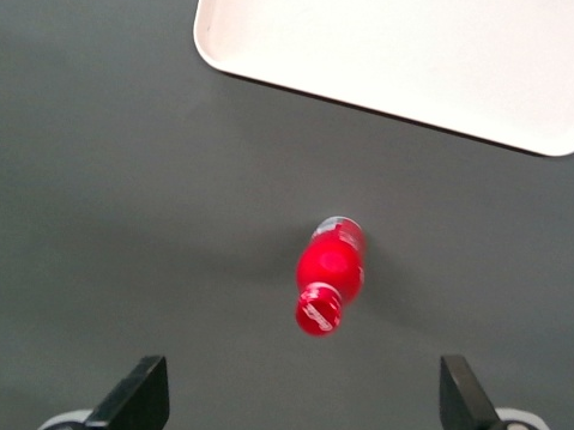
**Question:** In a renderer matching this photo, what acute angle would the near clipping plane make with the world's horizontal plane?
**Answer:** 14°

